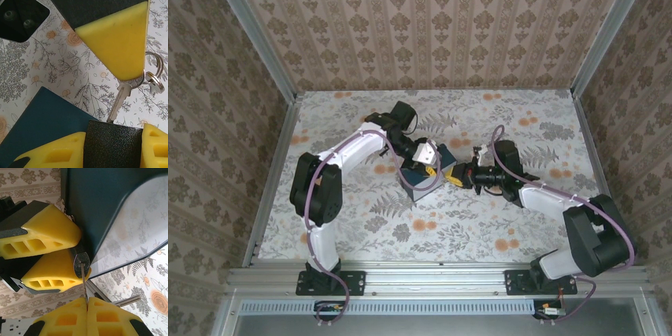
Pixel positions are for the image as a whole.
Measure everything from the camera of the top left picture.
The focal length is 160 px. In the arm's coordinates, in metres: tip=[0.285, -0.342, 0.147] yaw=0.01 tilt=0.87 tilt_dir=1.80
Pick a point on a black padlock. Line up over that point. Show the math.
Black padlock: pixel (114, 154)
Where the gripper would land: (110, 137)
Error right in the picture ~ 0.004 m
Error up in the picture ~ -0.008 m
Picture right, in the arm's axes = (cos(yaw), sin(yaw)) = (cos(0.01), sin(0.01)) = (1.000, 0.010)
Picture up, in the arm's axes = (-sin(yaw), cos(yaw)) = (-0.010, 1.000)
Move = error right * picture right + error up * picture up = 0.004 * (1.000, 0.010) + (-0.008) * (-0.010, 1.000) = (0.004, -0.008) m
Goal = tip + move = (0.285, -0.342) + (0.004, -0.008) = (0.289, -0.350) m
Distance to move = sqrt(0.004**2 + (-0.008)**2) = 0.009 m
Lined up before the move (within 0.02 m)? 0.009 < 0.02, so yes
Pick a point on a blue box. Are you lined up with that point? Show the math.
Blue box: pixel (37, 123)
Where the gripper would land: (110, 137)
Error right in the picture ~ -0.053 m
Error up in the picture ~ 0.011 m
Picture right, in the arm's axes = (cos(yaw), sin(yaw)) = (cos(0.01), sin(0.01)) = (1.000, 0.010)
Picture up, in the arm's axes = (-sin(yaw), cos(yaw)) = (-0.010, 1.000)
Move = error right * picture right + error up * picture up = -0.053 * (1.000, 0.010) + 0.011 * (-0.010, 1.000) = (-0.053, 0.010) m
Goal = tip + move = (0.285, -0.342) + (-0.053, 0.010) = (0.232, -0.332) m
Distance to move = sqrt((-0.053)**2 + 0.010**2) = 0.054 m
Lined up (within 0.02 m)? 0.054 >= 0.02, so no
